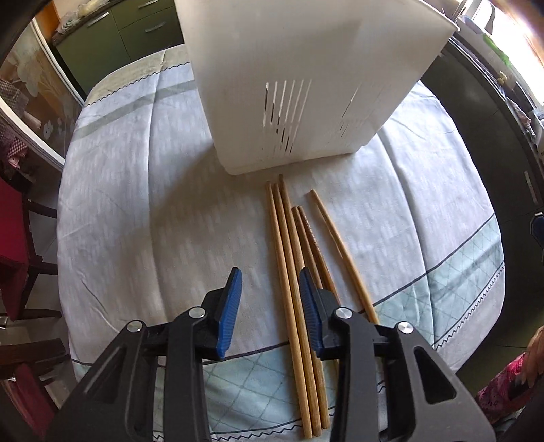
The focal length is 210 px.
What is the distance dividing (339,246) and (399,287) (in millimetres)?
75

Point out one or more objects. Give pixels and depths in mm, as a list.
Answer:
- white slotted utensil holder (299, 85): 88 mm
- tablecloth (135, 204): 162 mm

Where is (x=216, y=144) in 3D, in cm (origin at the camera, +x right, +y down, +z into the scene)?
(-3.5, -5.1, 12.6)

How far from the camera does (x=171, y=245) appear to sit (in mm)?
156

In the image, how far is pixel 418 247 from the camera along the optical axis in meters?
0.17

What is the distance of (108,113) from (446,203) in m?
0.45

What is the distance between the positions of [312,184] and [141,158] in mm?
169

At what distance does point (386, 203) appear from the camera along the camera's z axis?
7.03 inches

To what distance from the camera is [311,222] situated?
0.554ft

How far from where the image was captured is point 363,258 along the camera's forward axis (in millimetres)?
164

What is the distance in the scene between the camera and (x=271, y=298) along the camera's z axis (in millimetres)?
152

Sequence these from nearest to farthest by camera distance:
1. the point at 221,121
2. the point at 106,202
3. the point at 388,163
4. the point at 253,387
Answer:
the point at 221,121 → the point at 253,387 → the point at 106,202 → the point at 388,163

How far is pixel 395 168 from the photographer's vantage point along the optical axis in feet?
0.62

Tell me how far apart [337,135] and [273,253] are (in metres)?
0.10

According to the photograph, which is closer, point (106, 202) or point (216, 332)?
point (216, 332)

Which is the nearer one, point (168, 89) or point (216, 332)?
point (216, 332)

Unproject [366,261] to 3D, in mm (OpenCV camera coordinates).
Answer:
(83, 33, 164)

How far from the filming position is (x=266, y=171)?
177mm
